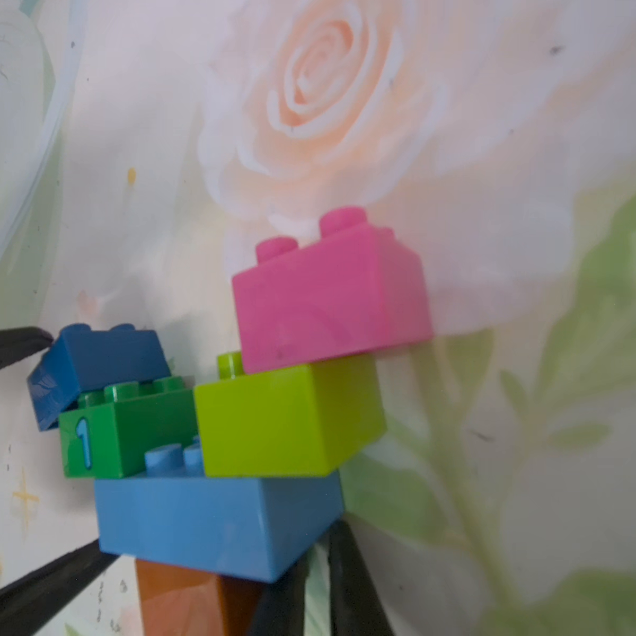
[INFO] breadth of the light blue bar: 2.0 cm
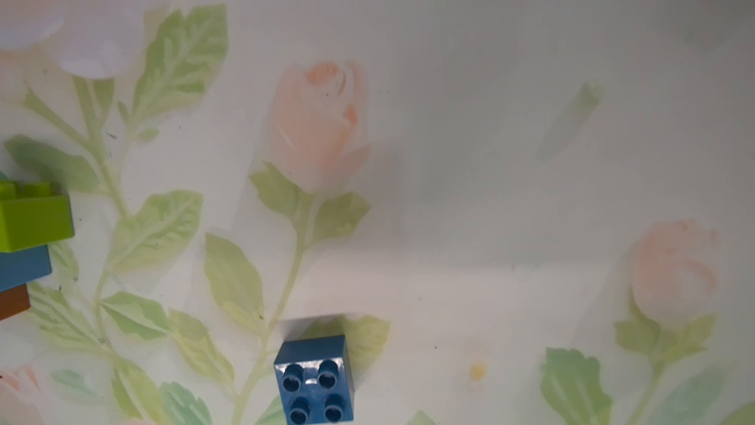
[INFO] breadth of the dark blue brick: 3.3 cm
